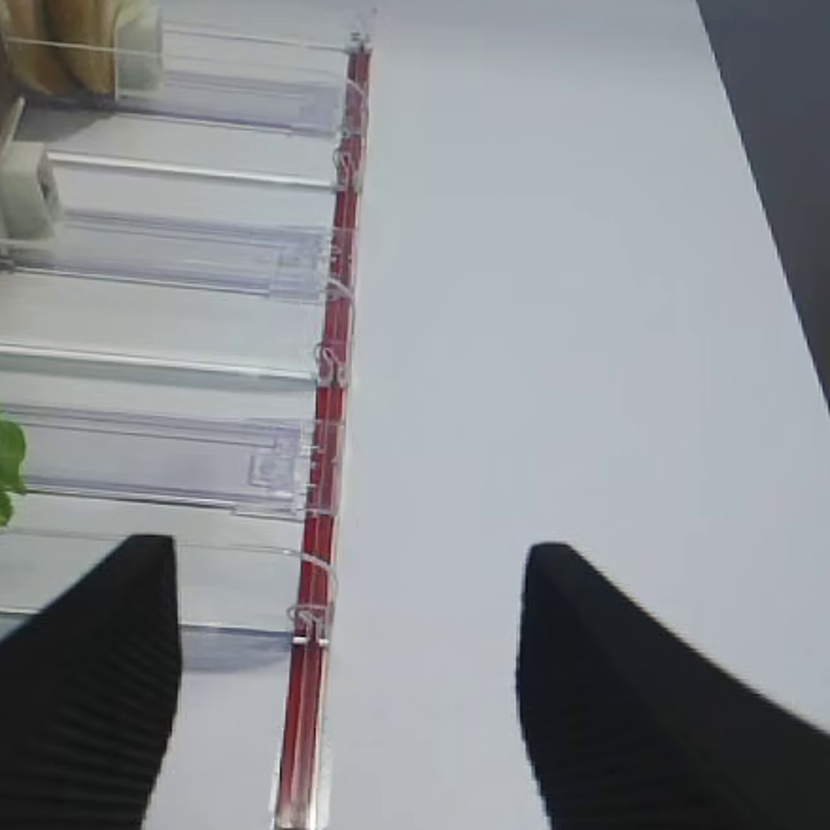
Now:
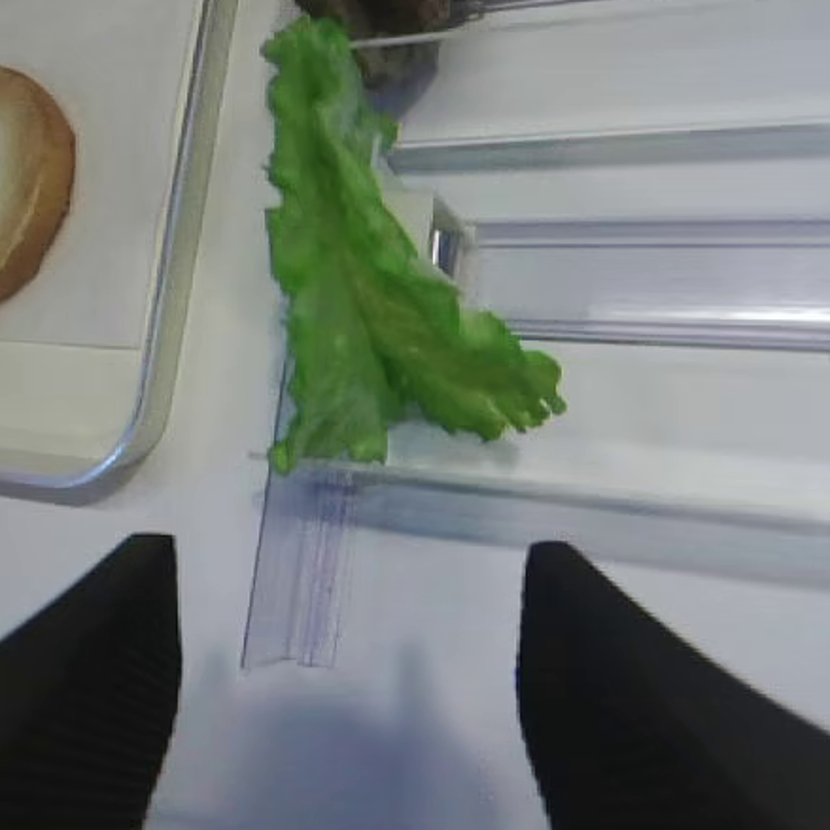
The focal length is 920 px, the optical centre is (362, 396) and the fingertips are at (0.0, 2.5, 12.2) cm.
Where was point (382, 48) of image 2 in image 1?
out of view
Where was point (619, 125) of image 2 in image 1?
[101, 354]
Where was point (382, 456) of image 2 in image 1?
out of view
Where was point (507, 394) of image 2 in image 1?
out of view
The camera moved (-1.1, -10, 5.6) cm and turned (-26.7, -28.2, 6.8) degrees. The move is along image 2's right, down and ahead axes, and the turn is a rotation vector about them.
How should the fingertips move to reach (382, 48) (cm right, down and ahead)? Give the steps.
Match in image 1: out of view, so can't triangulate
Estimated depth ≈ 25.4 cm
Right of the camera = (x - centre x) · depth / focal length = (382 - 362) · 25.4 / 920 = 0.6 cm
Down from the camera = (y - centre y) · depth / focal length = (48 - 396) · 25.4 / 920 = -9.6 cm
Offset = (right, down, depth) - fingertips = (0.6, -9.6, 25.4) - (0.0, 2.5, 12.2) = (0.6, -12.1, 13.2) cm
Between the fingers? no
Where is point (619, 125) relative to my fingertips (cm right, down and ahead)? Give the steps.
Match in image 1: (101, 354)
Lens distortion: small
With the camera's turn undone = (101, 354) rotated by (26.7, 28.2, -6.8) degrees = (535, -116)
Shift in y = -116 - 125 = -241 px
Pixels from centre = -116 - 396 = -512 px
Depth = (focal length · move down - pixels from centre · move ahead) / shift = (920 · (-10) - (-512) · 5.6) / (-241) = (-9200 - (-2867.2)) / (-241) = -6332.8 / (-241) = 26.3 cm
Right of the camera = (x - centre x) · depth / focal length = (619 - 362) · 26.3 / 920 = 7.3 cm
Down from the camera = (y - centre y) · depth / focal length = (125 - 396) · 26.3 / 920 = -7.7 cm
Offset = (right, down, depth) - fingertips = (7.3, -7.7, 26.3) - (0.0, 2.5, 12.2) = (7.3, -10.2, 14.1) cm
Between the fingers? no
